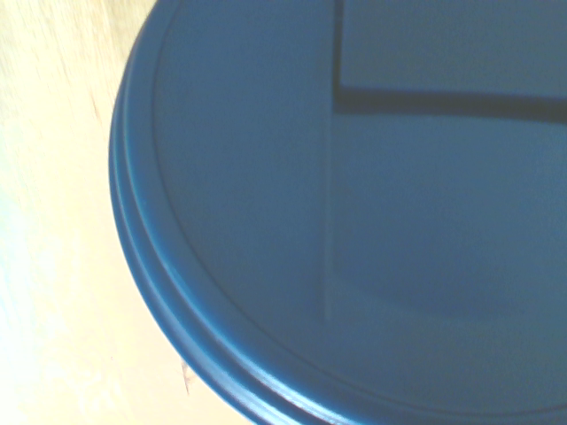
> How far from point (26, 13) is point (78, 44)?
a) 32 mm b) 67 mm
a
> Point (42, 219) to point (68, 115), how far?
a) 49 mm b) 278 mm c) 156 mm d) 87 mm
d
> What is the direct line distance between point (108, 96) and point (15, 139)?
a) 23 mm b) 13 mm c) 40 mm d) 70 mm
d
